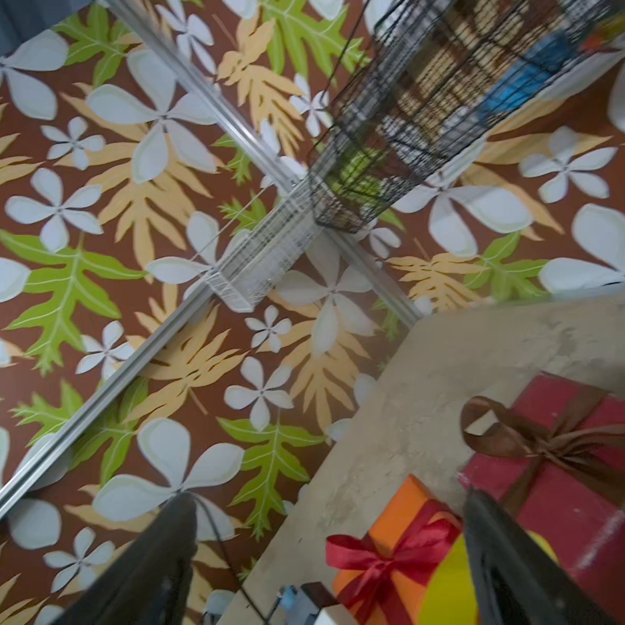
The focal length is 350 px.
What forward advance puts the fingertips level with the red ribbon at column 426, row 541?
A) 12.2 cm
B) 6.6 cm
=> A) 12.2 cm
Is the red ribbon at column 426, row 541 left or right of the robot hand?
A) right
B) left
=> A) right
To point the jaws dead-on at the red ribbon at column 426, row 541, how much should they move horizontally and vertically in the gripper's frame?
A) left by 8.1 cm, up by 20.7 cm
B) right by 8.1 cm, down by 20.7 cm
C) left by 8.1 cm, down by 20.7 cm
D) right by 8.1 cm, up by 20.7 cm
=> B) right by 8.1 cm, down by 20.7 cm
